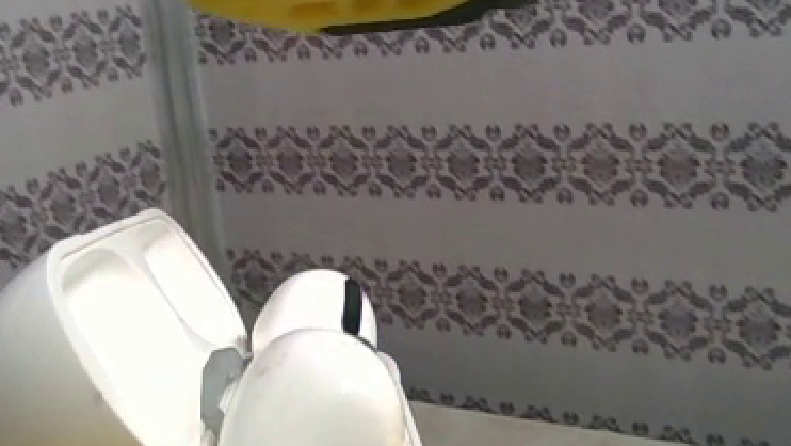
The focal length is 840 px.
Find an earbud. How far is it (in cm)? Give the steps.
Location: (312, 432)
Opposite edges: (224, 421), (405, 438)
Size in the image = √((405 - 224)² + (438 - 421)²) = 182 px
Real size ≈ 1.5 cm
Depth = focal length · real size / size in the image = 840 · 1.5 / 182 = 6.9 cm
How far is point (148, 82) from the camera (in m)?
0.852
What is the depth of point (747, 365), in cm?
67.1
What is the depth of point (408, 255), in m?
0.801
